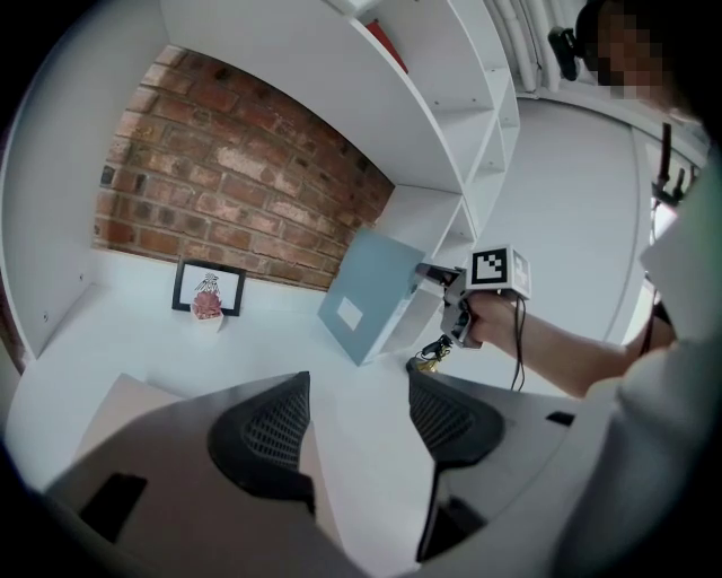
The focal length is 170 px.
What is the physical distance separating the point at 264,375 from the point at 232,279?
227 mm

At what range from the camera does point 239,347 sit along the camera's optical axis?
0.955 ft

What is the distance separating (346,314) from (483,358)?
792 mm

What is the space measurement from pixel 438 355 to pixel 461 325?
0.29m

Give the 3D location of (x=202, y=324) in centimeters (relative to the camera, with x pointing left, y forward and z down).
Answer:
(28.5, 24.1, 6.5)

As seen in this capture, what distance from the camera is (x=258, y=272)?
1.512 feet

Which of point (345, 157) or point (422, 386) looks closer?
point (422, 386)

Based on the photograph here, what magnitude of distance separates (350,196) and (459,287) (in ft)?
1.47

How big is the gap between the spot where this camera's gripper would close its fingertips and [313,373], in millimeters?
283

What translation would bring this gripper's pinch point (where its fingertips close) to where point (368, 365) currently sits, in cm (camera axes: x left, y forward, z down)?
(-1.5, 34.2, 16.1)

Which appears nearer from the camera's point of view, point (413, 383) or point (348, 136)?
point (413, 383)

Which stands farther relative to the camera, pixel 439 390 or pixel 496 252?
pixel 496 252

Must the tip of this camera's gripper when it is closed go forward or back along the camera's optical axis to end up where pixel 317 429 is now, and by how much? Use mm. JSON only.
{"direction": "forward", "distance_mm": 119}

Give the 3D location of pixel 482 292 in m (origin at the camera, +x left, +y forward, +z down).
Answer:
(-0.178, 0.219, 0.007)

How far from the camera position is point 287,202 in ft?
1.36

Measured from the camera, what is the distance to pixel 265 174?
34.6 cm

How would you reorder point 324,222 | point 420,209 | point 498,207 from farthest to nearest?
point 498,207 → point 324,222 → point 420,209

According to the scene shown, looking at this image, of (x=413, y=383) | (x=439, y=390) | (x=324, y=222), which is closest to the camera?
(x=439, y=390)

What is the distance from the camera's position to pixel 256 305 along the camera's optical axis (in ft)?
1.37

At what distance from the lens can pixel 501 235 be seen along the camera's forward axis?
760mm

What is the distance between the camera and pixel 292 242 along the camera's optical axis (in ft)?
1.58

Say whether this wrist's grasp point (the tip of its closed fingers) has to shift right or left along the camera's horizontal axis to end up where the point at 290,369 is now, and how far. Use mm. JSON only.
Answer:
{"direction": "left", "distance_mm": 150}

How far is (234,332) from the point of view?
1.025 feet

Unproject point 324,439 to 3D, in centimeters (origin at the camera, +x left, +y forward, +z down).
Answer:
(5.7, 21.8, 24.3)

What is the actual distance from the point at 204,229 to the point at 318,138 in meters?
0.38

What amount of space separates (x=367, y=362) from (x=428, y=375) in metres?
0.39

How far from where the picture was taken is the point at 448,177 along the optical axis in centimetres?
32.6
